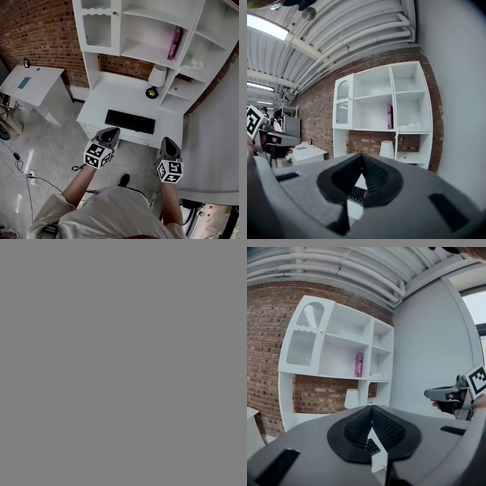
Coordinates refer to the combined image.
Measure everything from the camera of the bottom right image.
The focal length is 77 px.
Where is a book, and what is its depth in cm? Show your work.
Location: (359, 365)
Endpoints: (357, 377), (360, 352)
Span in pixels = sqrt((360 - 357)^2 + (377 - 352)^2) = 25 px
True span: about 24.0 cm
Distance from the camera = focal length * true span / span in pixels = 77 * 24.0 / 25 = 73.9 cm
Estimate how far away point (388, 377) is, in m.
0.850
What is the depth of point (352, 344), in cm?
72.5
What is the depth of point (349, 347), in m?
0.802
